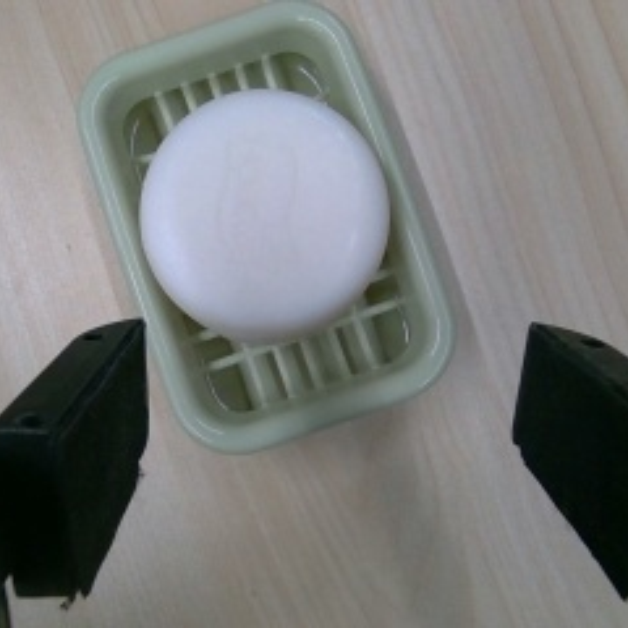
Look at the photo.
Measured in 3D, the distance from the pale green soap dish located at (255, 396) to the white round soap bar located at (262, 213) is 6.1 cm.
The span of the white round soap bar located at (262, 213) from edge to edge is 6.3 cm.
